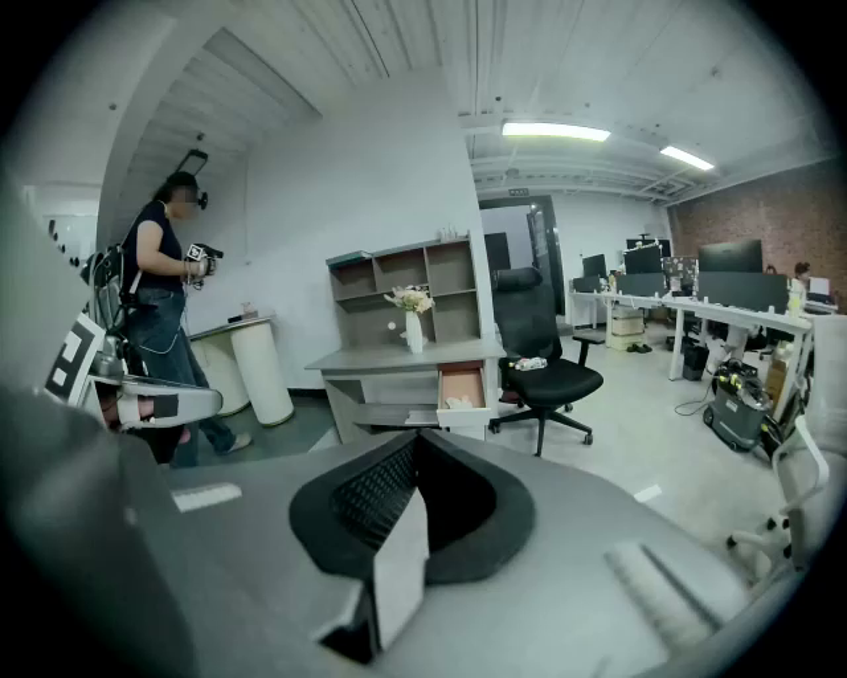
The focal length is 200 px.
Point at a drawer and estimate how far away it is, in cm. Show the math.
Position in the image: (457, 382)
Edges: (438, 397), (485, 397)
Size in the image = 485 - 438 = 47 px
True size ≈ 19.7 cm
Depth = focal length * true size / size in the image = 200 * 19.7 / 47 = 83.8 cm
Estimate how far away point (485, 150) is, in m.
1.860
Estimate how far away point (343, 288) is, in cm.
129.0
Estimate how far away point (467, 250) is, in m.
1.104
